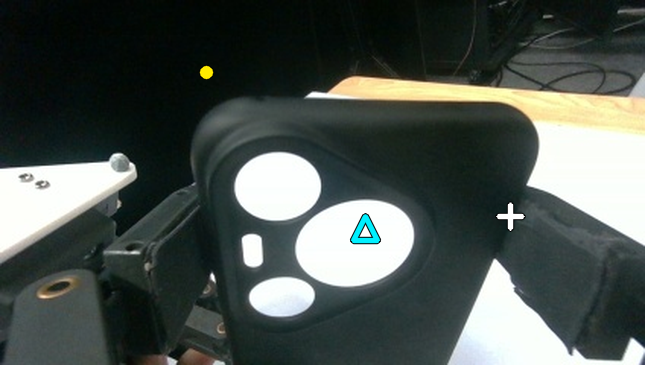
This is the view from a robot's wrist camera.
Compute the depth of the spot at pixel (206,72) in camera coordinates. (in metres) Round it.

1.03 meters.

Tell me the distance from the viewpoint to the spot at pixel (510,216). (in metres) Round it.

0.08 meters.

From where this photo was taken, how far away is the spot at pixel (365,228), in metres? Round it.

0.08 meters.

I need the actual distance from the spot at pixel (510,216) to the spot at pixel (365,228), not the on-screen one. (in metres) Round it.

0.04 meters.

